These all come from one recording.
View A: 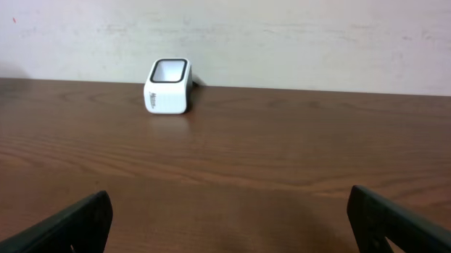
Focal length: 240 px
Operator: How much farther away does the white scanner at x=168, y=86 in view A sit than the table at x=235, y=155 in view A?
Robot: Approx. 81 mm.
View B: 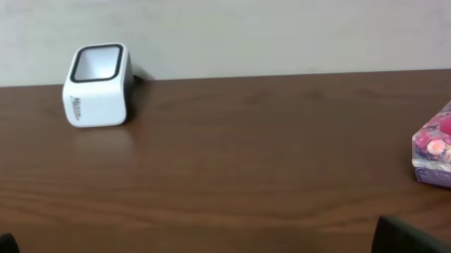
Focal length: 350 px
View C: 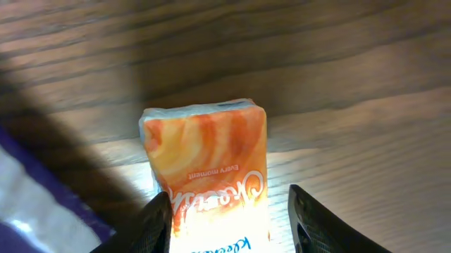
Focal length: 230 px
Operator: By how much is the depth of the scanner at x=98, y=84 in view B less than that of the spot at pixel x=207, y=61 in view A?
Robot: 115 mm.
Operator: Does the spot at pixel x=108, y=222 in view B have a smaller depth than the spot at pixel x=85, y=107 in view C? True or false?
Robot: False.
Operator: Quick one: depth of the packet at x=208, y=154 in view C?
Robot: Approx. 89 mm.
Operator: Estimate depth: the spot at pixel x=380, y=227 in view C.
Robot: Approx. 144 mm.
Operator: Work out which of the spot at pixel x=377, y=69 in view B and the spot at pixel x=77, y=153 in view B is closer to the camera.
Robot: The spot at pixel x=77, y=153 in view B.
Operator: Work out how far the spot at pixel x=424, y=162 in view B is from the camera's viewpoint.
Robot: Approx. 348 mm.
